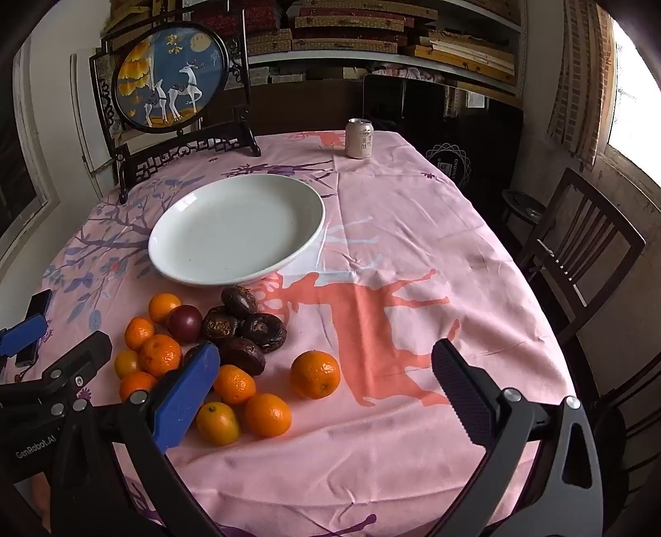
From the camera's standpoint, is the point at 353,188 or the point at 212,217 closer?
the point at 212,217

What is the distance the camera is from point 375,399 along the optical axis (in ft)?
0.636

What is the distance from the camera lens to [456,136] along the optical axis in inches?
42.53

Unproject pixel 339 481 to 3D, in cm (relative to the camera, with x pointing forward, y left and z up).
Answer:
(13.8, -0.9, -15.5)

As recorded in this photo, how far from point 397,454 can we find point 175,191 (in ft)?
1.909

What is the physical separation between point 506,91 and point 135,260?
1.862 m

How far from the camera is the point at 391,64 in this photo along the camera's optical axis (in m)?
0.992

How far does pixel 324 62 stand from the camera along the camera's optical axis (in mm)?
1024

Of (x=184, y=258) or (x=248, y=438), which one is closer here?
(x=248, y=438)

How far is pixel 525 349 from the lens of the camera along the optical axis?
7.92 inches

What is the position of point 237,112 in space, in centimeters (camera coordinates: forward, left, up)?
(54.4, 23.5, 41.1)

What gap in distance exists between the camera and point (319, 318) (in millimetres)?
255

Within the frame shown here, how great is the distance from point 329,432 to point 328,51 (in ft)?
4.681

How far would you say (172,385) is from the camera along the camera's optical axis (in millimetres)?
69

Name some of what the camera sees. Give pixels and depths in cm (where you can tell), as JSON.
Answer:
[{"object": "wooden chair", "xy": [578, 247]}, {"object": "drink can", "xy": [359, 138], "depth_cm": 51.8}, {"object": "framed deer screen", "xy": [173, 74]}, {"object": "empty white plate", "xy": [237, 227], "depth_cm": 35.4}]

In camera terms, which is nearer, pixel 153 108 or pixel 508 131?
pixel 153 108

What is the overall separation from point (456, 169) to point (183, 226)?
1351mm

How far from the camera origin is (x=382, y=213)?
382mm
